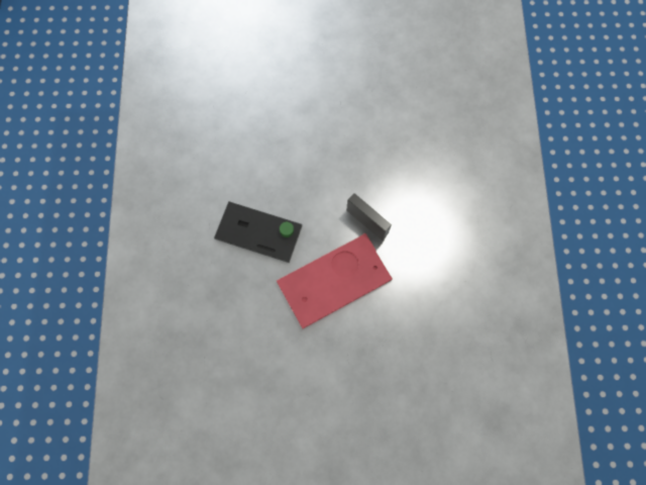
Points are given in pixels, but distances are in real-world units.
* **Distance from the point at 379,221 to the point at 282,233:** 155 millimeters
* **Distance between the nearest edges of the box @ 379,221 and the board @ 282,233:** 76 millimeters
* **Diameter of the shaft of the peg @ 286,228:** 22 millimeters
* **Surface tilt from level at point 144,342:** 0 degrees
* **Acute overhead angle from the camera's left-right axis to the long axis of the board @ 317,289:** 29 degrees
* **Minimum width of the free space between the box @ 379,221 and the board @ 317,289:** 10 millimeters
